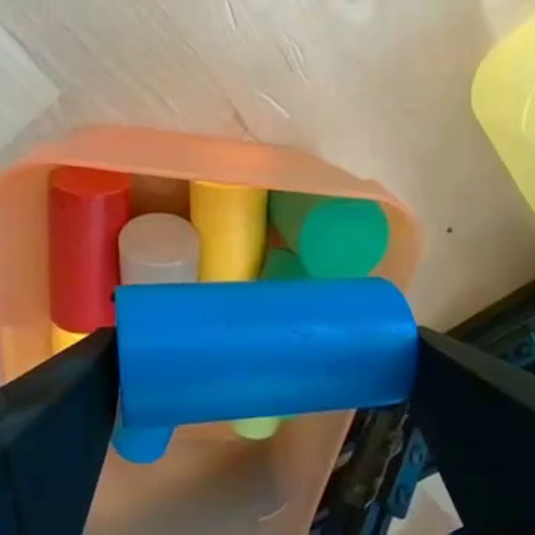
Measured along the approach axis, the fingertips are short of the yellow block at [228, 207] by 7.3 cm.
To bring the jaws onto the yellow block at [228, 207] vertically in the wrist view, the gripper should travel 1.4 cm up.
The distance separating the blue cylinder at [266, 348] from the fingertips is 1.7 cm.
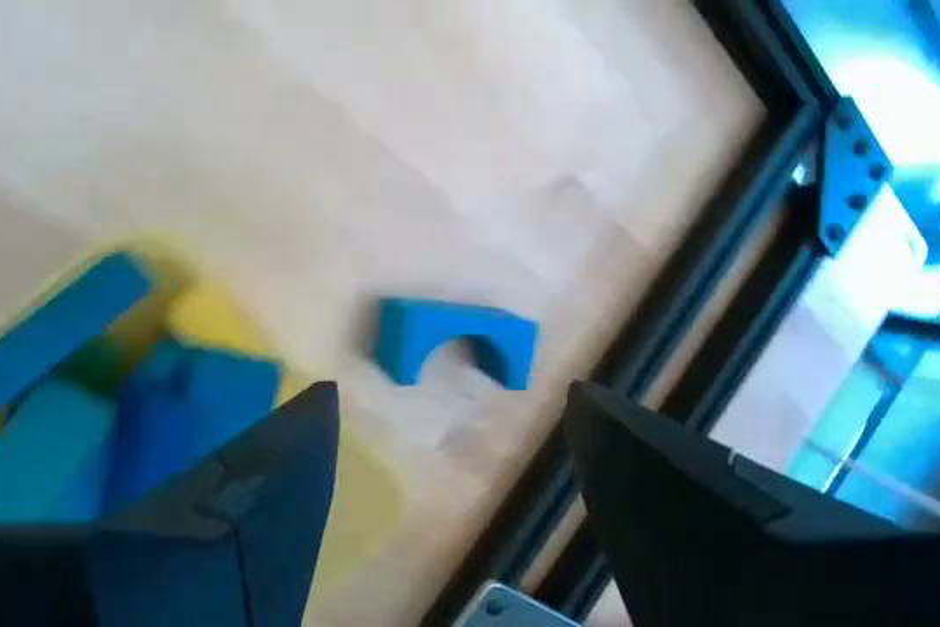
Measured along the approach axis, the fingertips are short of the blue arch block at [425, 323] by 11.8 cm.
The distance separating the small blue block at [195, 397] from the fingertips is 10.5 cm.
